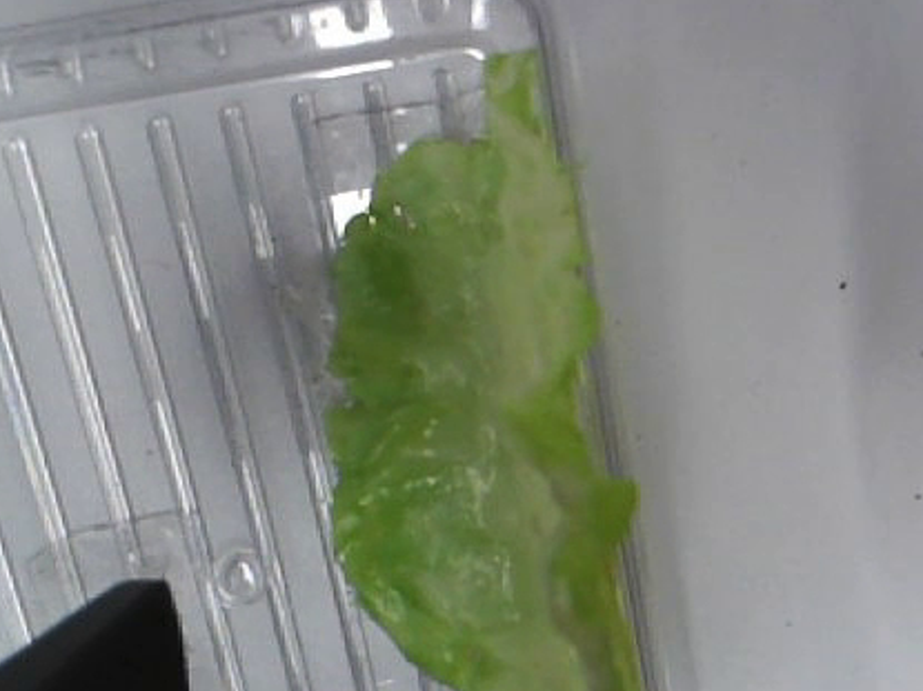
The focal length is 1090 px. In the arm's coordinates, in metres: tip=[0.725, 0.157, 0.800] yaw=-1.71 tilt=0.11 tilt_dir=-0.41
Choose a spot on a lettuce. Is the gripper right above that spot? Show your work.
Lettuce: at (470, 483)
Where the gripper would land: (549, 486)
Error right in the picture ~ -0.013 m
Error up in the picture ~ -0.001 m
Picture right, in the arm's axes = (cos(yaw), sin(yaw)) = (cos(-1.71), sin(-1.71)) = (-0.139, -0.990)
Picture up, in the arm's axes = (-sin(yaw), cos(yaw)) = (0.990, -0.139)
Move = error right * picture right + error up * picture up = -0.013 * (-0.139, -0.990) + (-0.001) * (0.990, -0.139) = (0.001, 0.013) m
New position = tip + move = (0.725, 0.157) + (0.001, 0.013) = (0.726, 0.170) m
Distance to move = sqrt(0.001**2 + 0.013**2) = 0.013 m
Lined up (within 0.02 m)? 0.013 < 0.02, so yes
